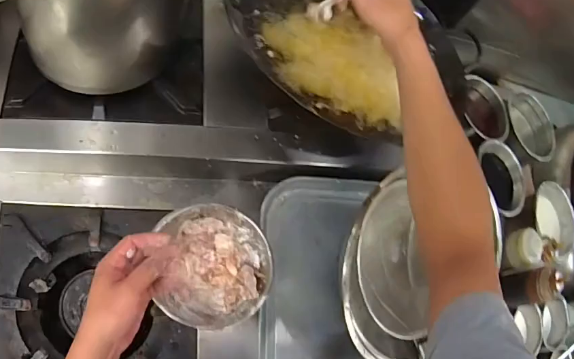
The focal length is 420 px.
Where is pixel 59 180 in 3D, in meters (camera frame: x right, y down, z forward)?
(-0.338, 0.001, 0.563)

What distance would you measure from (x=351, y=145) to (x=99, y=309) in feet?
1.55

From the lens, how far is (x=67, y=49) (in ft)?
1.52

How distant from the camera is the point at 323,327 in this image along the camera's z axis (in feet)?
2.08

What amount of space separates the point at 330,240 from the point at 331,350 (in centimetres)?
17.5

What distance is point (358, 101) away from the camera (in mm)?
620

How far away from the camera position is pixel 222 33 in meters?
0.66

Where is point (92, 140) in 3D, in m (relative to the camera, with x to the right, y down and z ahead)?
(-0.266, -0.056, 0.535)

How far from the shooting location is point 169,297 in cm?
54.4

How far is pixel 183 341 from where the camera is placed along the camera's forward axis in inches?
22.06

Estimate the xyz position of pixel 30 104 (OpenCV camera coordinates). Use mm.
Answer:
(-364, -112, 516)

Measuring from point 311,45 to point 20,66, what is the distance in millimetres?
446

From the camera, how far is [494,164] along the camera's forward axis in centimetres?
85.4

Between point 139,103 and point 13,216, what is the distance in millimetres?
255

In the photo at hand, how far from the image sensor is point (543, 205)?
31.88 inches

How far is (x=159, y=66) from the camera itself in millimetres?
560
